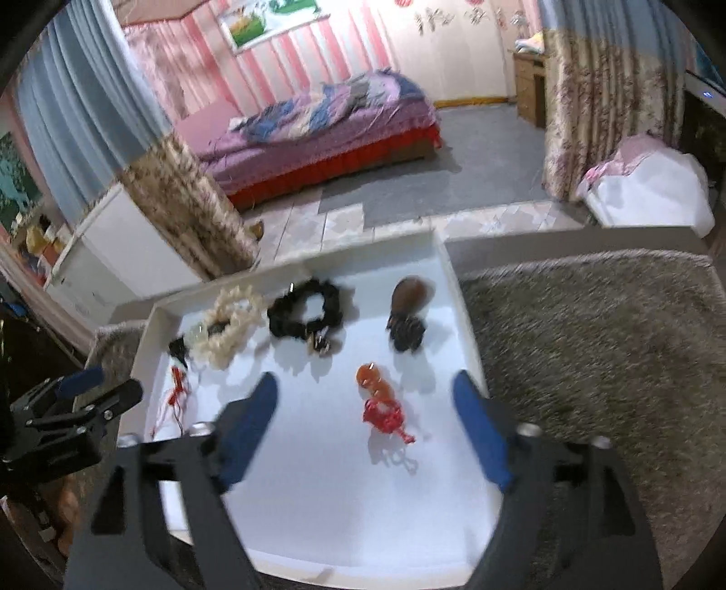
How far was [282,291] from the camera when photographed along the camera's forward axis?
0.830ft

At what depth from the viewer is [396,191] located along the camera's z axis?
1.685 metres

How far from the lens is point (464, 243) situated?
24.4 cm

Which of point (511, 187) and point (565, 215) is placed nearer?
point (565, 215)

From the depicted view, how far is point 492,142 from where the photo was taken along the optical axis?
182.4cm

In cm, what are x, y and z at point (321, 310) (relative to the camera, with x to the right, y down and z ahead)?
(-3.6, 1.1, 23.6)

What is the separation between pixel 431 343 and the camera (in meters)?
0.191

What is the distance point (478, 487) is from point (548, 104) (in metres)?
1.512

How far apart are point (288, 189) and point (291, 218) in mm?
335

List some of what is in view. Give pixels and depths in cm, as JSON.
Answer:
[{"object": "red knotted tassel", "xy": [178, 388], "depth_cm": 22.4}]

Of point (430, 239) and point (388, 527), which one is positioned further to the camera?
point (430, 239)

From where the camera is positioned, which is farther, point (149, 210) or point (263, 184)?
point (263, 184)

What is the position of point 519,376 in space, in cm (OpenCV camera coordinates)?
(10.3, 5.1, 15.8)

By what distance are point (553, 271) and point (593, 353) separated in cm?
7.8

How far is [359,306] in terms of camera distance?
8.92 inches

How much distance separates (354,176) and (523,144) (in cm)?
140.8

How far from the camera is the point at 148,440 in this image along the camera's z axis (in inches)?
7.87

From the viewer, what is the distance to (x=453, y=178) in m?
1.623
